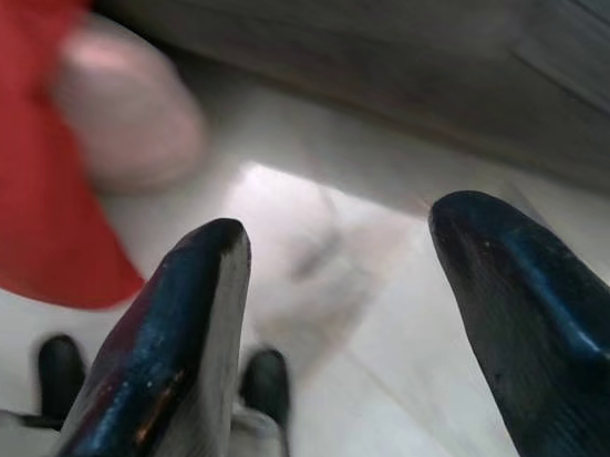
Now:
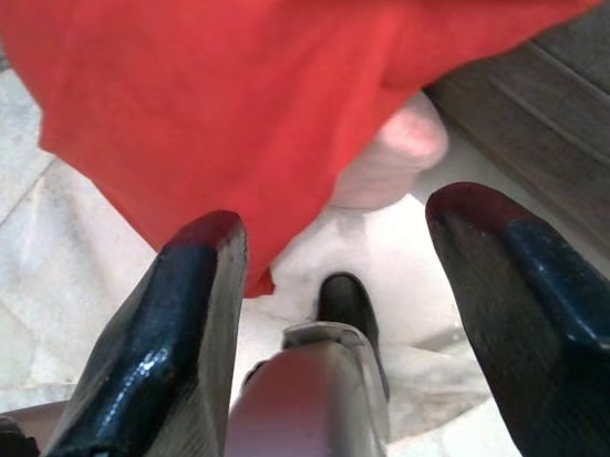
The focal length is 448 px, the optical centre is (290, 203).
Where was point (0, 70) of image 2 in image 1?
out of view
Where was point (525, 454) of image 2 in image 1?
on the gripper
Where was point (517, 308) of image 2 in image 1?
on the gripper
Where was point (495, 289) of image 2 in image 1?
on the gripper
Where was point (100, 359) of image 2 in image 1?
on the gripper
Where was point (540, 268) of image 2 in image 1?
on the gripper
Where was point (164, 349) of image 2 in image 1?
on the gripper
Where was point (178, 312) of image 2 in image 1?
on the gripper
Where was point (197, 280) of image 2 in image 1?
on the gripper
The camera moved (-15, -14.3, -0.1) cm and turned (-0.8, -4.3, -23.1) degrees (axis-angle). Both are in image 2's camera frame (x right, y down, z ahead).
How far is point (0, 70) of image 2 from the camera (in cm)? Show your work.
Same point in image 1: out of view, so can't triangulate
Estimated depth ~ 70.1 cm
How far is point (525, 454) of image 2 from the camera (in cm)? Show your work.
Same point in image 1: it moves with the camera, so can't triangulate
Estimated depth ~ 6.8 cm
